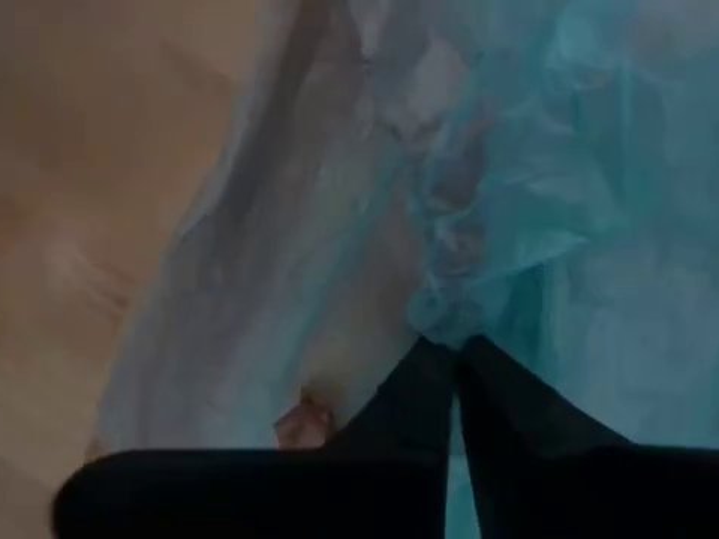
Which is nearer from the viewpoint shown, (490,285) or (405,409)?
(405,409)

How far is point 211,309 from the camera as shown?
154 millimetres

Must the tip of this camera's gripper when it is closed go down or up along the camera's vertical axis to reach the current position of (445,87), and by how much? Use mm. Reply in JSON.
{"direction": "up", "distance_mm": 68}

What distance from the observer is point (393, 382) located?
77mm

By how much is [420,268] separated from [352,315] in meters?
0.026

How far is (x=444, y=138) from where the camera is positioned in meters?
0.128

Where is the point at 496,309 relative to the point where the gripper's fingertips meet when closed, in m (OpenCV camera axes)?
(0.014, -0.008, 0.016)

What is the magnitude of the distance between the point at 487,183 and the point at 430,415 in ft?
0.252

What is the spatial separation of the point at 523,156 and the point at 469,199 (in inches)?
0.71

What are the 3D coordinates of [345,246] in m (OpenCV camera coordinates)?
(-0.004, -0.007, 0.141)

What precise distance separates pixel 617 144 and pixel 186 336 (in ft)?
0.455

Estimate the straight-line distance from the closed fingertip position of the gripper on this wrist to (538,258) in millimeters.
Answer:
37

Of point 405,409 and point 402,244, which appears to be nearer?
point 405,409

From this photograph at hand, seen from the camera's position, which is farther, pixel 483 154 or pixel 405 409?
pixel 483 154

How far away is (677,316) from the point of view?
0.389 feet

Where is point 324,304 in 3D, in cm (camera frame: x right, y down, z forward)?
(-1.0, 1.1, 14.6)

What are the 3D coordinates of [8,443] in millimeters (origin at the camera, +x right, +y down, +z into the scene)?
(-126, 63, 185)

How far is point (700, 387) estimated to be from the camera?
0.390ft

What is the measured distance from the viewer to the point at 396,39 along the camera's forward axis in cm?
13.1

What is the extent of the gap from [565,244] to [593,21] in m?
0.058

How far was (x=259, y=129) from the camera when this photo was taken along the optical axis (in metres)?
0.144

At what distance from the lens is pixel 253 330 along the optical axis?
0.151m

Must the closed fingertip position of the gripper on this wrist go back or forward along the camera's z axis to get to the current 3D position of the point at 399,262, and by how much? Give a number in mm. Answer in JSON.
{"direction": "forward", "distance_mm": 28}

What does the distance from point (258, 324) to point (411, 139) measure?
0.072 metres

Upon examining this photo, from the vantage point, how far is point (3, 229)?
0.178 m
